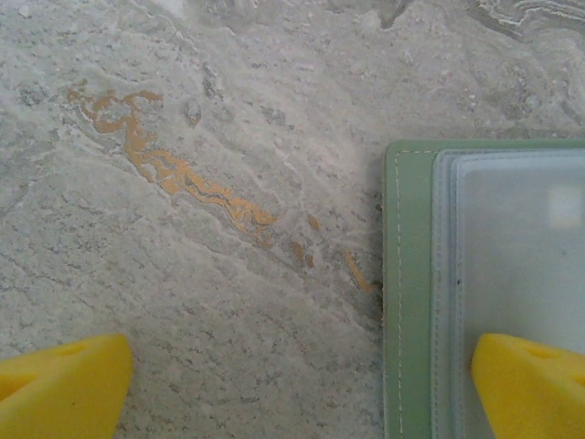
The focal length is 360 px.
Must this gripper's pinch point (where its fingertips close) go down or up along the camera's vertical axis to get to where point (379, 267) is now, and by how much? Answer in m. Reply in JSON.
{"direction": "up", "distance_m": 0.022}

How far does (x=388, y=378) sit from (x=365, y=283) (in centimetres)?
2.6

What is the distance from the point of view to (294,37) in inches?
4.17

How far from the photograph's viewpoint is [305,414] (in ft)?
0.33

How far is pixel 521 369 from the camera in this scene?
7.5 centimetres

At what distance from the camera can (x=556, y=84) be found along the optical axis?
0.10m

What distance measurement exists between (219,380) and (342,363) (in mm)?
35

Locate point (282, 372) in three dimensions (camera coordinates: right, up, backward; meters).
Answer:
(-0.004, -0.043, -0.100)

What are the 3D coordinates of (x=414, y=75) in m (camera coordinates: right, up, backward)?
(0.035, 0.043, -0.105)

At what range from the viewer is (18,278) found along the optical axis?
10.1 cm

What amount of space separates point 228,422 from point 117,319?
42mm

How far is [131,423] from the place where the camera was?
0.10 meters

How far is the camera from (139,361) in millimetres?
100

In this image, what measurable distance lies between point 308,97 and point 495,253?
2.63 inches

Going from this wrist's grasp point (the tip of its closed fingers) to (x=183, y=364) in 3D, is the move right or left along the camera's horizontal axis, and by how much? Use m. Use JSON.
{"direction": "left", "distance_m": 0.033}

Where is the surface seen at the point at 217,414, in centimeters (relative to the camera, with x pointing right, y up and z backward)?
(-2.2, -5.4, -9.9)

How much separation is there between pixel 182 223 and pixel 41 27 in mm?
73

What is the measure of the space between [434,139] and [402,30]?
0.04 m

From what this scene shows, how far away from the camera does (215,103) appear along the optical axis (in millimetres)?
104

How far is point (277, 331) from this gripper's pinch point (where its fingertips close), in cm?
1.1

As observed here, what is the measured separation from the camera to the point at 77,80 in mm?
105

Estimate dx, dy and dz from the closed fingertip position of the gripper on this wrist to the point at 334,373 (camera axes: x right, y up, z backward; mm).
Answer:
(9, -8, -7)
